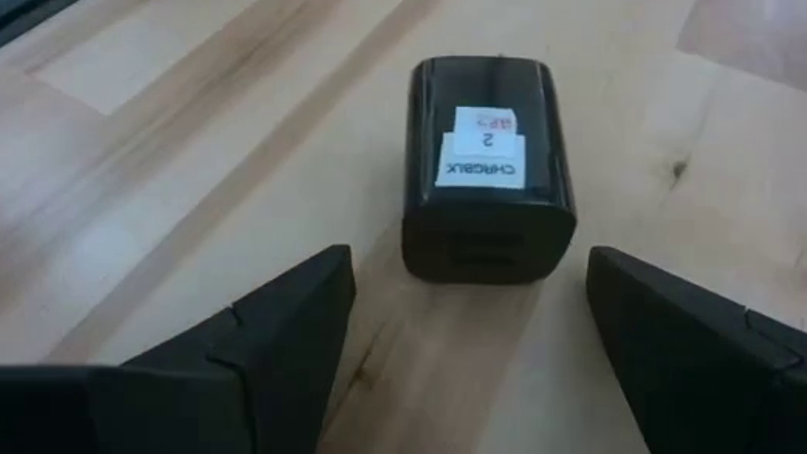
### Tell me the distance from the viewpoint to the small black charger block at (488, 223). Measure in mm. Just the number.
91

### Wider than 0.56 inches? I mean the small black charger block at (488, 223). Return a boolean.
true

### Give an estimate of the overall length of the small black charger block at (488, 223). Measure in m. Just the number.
0.047

